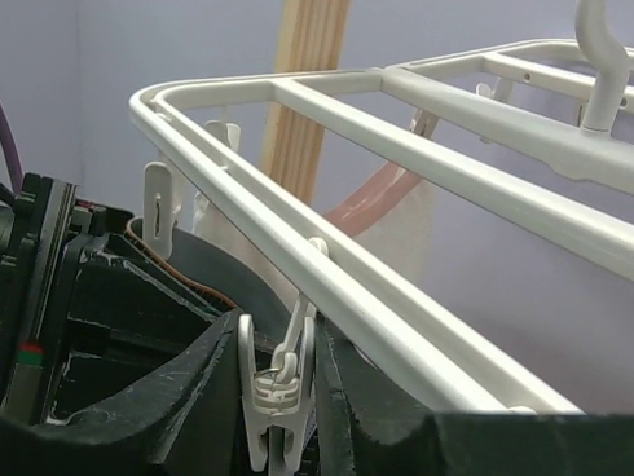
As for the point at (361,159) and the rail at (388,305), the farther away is the point at (361,159).
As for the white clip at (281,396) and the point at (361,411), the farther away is the white clip at (281,396).
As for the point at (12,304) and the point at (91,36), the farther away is the point at (91,36).
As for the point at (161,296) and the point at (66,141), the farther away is the point at (66,141).
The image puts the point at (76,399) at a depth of 14.8 centimeters.
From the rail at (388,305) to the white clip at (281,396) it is 4.5 centimeters.
